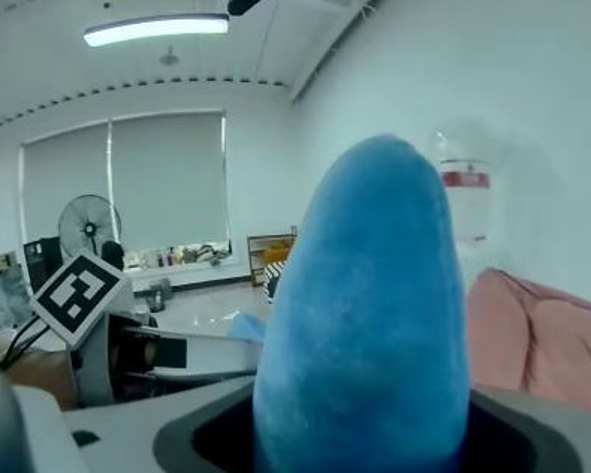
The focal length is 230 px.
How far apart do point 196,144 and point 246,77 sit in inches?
44.90

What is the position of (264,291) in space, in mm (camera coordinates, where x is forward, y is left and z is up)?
(2922, 418, -692)

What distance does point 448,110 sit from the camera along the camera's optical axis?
2.900 feet

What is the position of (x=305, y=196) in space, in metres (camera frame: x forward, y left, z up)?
(3.044, -0.130, 0.526)

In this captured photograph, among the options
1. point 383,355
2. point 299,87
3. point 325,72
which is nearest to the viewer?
point 383,355

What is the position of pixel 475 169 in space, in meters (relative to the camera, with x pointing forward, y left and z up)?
(0.630, -0.609, 0.261)

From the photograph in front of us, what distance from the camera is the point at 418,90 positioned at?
3.502 feet

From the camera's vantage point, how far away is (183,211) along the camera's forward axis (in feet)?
10.798

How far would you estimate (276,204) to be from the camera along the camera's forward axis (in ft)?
11.249

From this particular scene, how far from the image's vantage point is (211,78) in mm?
2970

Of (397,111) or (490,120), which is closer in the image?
(490,120)

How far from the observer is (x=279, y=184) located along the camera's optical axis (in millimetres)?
3419

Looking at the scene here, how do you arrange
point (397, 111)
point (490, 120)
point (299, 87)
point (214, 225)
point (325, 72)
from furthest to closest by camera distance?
point (214, 225)
point (299, 87)
point (325, 72)
point (397, 111)
point (490, 120)

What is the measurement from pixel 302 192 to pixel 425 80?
2.254 metres

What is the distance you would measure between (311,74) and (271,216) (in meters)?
1.980

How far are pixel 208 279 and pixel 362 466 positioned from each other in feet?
11.503

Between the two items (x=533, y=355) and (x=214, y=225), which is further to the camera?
(x=214, y=225)

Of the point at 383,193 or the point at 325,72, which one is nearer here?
the point at 383,193

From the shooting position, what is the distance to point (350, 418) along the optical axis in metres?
0.054

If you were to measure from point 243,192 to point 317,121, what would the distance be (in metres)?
1.426

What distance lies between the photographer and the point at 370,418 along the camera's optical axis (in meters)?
0.053

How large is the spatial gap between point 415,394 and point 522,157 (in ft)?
3.258

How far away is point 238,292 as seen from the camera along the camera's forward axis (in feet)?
9.685
